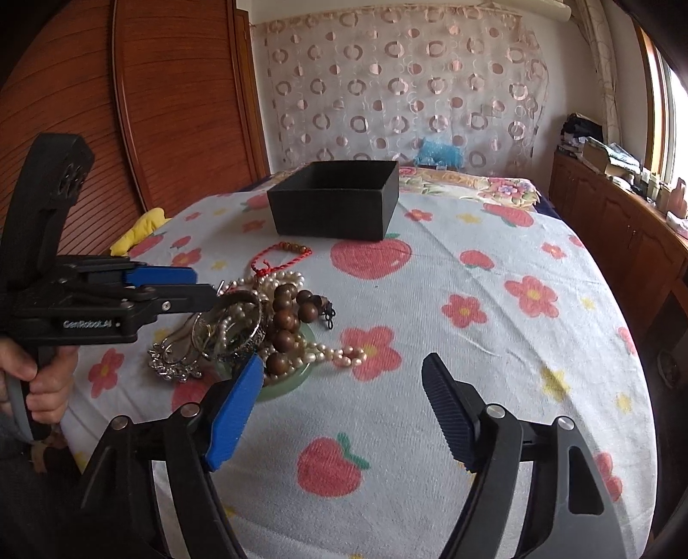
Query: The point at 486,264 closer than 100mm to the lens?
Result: No
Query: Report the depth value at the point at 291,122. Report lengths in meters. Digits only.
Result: 1.946
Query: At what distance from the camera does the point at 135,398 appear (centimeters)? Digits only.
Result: 14.5
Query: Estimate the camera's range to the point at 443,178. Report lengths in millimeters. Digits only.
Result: 1212
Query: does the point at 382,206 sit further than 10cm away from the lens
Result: Yes
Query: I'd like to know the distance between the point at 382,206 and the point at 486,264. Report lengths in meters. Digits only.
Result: 0.114
